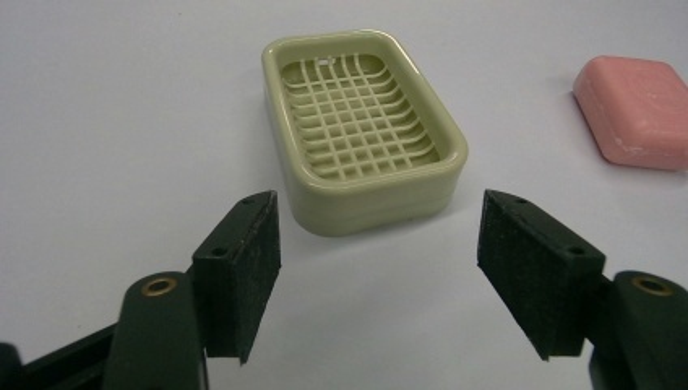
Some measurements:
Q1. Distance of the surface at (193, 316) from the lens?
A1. 60 millimetres

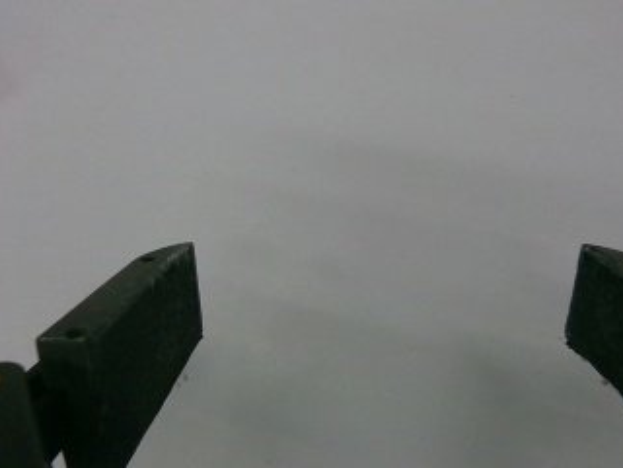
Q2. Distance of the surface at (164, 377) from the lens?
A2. 80 millimetres

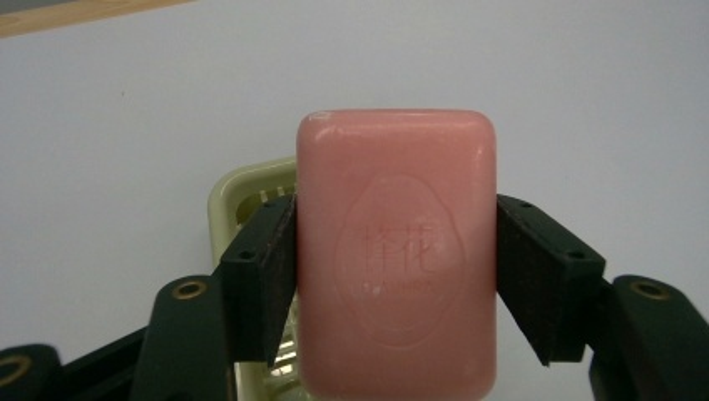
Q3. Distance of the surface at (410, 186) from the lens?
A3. 77 millimetres

